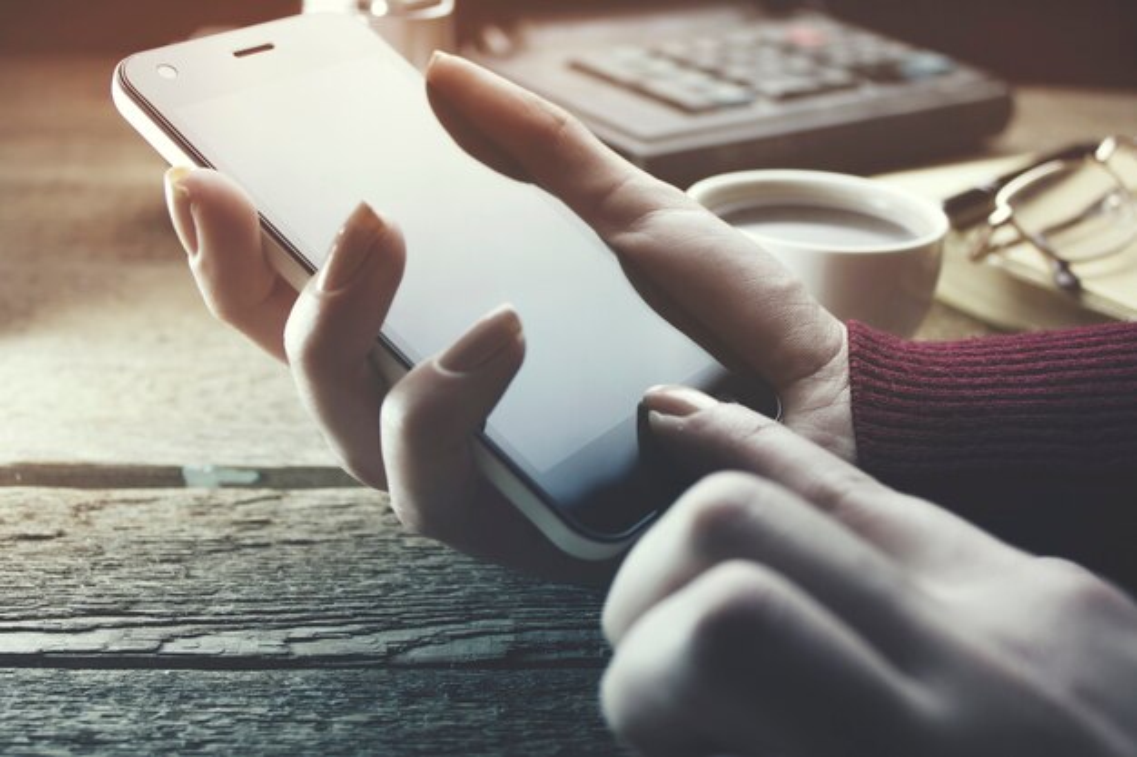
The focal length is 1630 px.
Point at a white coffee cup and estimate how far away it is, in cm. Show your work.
Location: (840, 238)
Opposite edges: (707, 178), (934, 284)
Size in the image = sqrt((934 - 707)^2 + (284 - 178)^2) = 251 px
Physical size: about 8.0 cm
Depth = focal length * physical size / size in the image = 1630 * 8.0 / 251 = 52.0 cm
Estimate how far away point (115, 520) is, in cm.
44.2
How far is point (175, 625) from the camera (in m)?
0.405
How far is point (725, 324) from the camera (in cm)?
45.6
